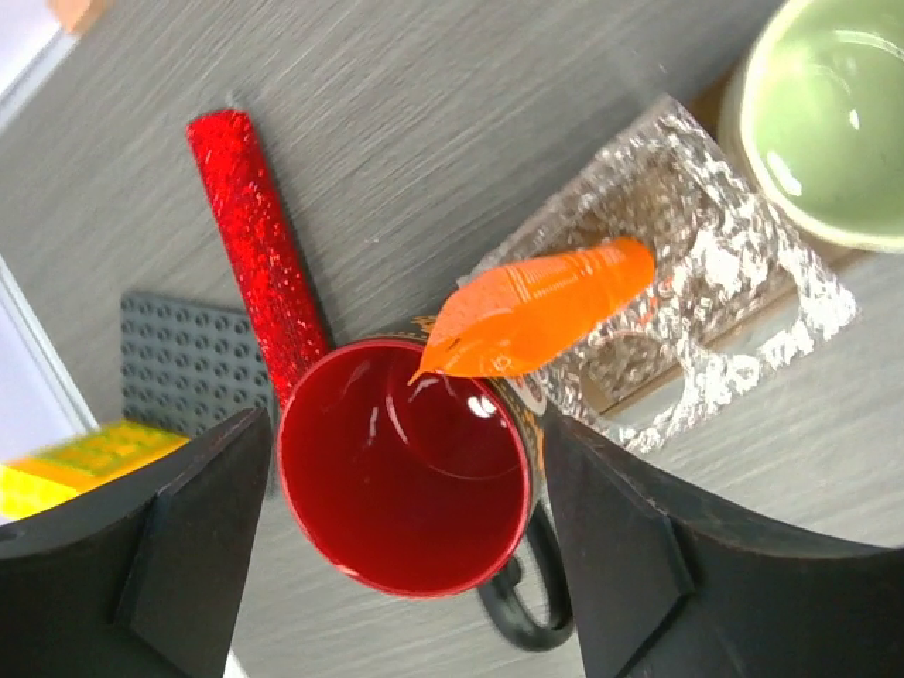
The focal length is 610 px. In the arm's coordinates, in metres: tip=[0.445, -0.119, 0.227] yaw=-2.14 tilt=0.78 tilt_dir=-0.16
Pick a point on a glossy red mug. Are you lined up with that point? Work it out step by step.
Glossy red mug: pixel (403, 486)
Where the gripper would land if lowered vertically: (456, 375)
Offset right in the picture ≈ -0.058 m
Offset up in the picture ≈ -0.084 m
Picture right, in the arm's axes = (cos(yaw), sin(yaw)) = (cos(-2.14), sin(-2.14)) = (-0.539, -0.842)
Picture up, in the arm's axes = (-sin(yaw), cos(yaw)) = (0.842, -0.539)
Move = offset right * picture right + offset up * picture up = -0.058 * (-0.539, -0.842) + (-0.084) * (0.842, -0.539) = (-0.039, 0.094) m
Target = tip + move = (0.445, -0.119) + (-0.039, 0.094) = (0.406, -0.025) m
Distance to move = sqrt((-0.039)^2 + 0.094^2) = 0.102 m
Lined up (within 0.02 m)? 0.102 >= 0.02, so no
